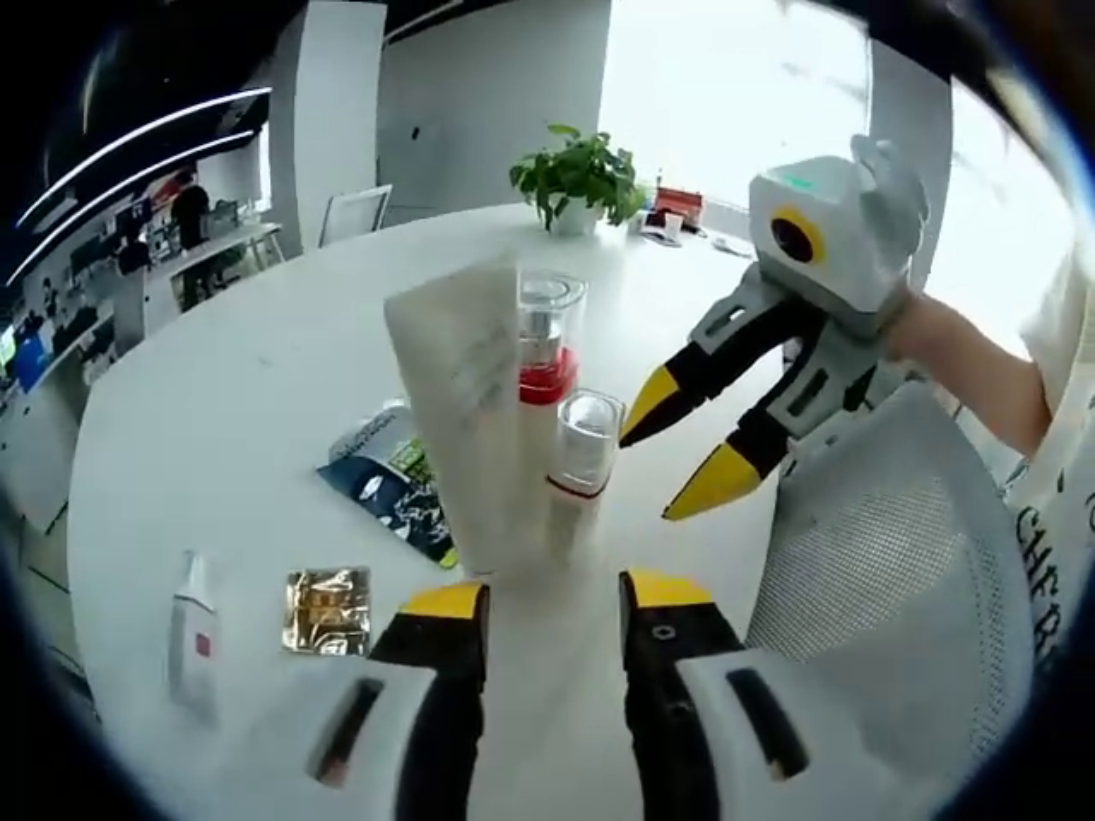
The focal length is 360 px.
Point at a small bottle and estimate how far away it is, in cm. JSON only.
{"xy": [591, 418], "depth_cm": 15.5}
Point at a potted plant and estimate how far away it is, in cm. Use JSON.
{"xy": [579, 183], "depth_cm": 80.5}
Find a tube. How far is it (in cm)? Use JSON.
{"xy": [450, 325], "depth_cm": 9.6}
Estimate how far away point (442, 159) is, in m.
2.381
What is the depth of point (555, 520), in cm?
19.1
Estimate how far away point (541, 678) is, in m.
0.162
